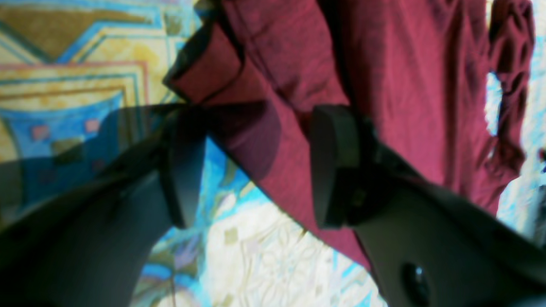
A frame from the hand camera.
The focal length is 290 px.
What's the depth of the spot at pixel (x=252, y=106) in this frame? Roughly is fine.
Approximately 0.13 m.

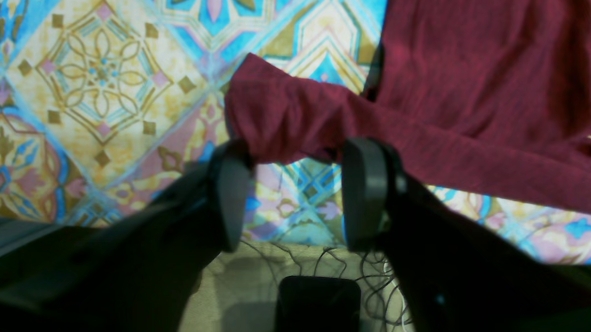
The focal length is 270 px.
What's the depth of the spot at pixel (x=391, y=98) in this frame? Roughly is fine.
Approximately 0.15 m.

